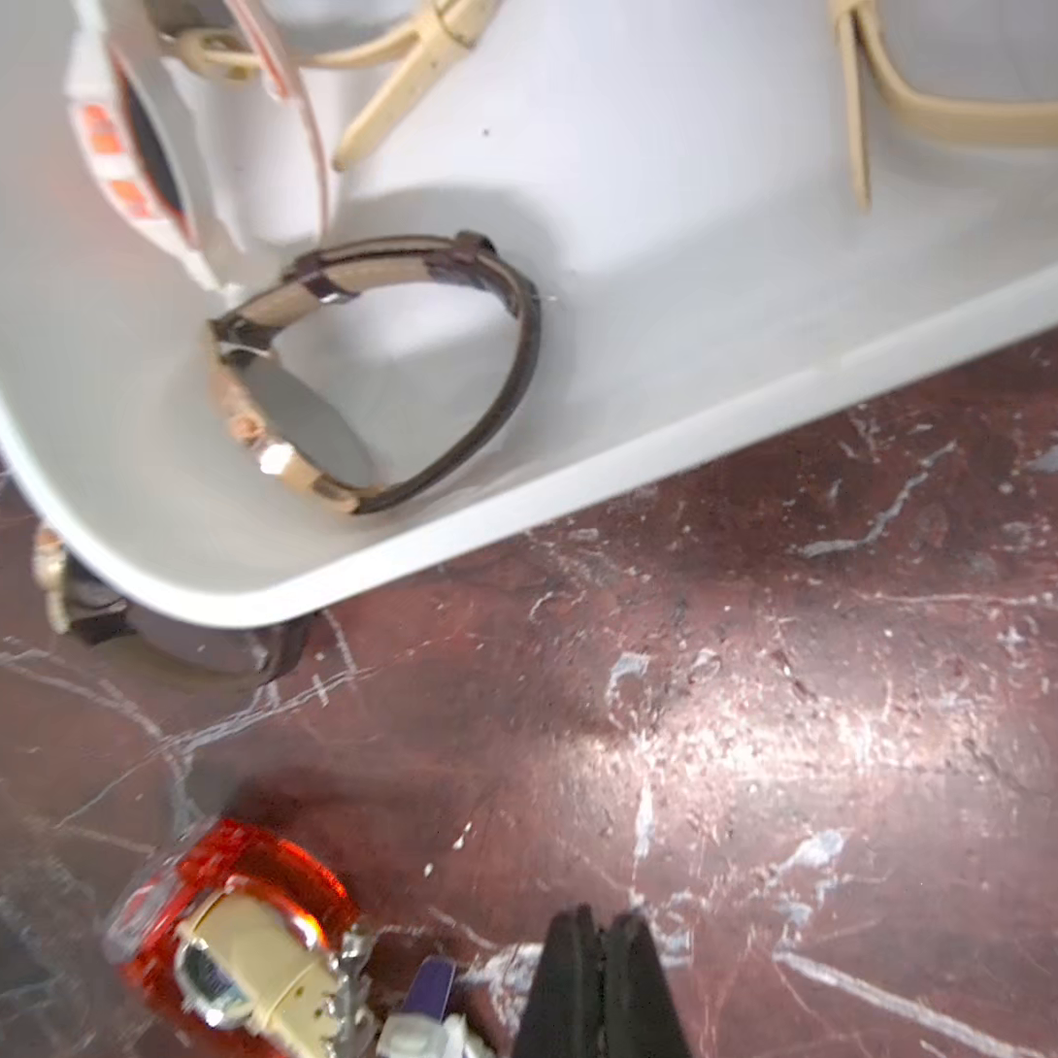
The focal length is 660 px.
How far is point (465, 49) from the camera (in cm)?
14.2
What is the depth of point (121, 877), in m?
0.243
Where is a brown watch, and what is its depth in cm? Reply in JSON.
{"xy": [320, 458], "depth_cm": 15.1}
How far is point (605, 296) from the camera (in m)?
0.147
